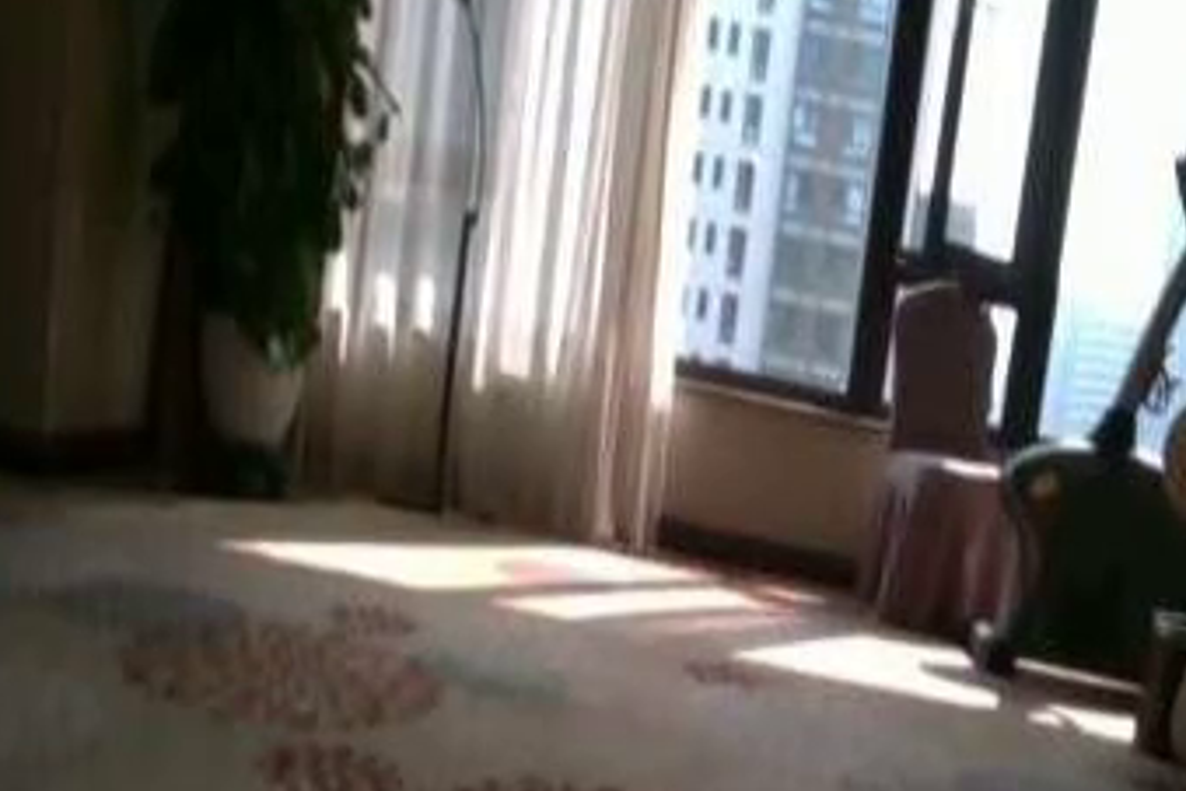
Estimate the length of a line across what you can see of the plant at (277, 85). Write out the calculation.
Real span ≈ 67.3 cm
Opposite edges: (152, 85), (383, 85)
Span in pixels = 383 - 152 = 231 px
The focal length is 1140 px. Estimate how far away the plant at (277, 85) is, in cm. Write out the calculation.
Depth = focal length × real span / span in pixels = 1140 × 67.3 / 231 = 332.1 cm
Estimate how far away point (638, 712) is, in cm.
226.2
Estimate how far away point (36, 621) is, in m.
2.074
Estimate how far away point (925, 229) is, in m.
4.249
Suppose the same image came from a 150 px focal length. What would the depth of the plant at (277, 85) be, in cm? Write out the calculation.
Depth = focal length × real span / span in pixels = 150 × 67.3 / 231 = 43.7 cm
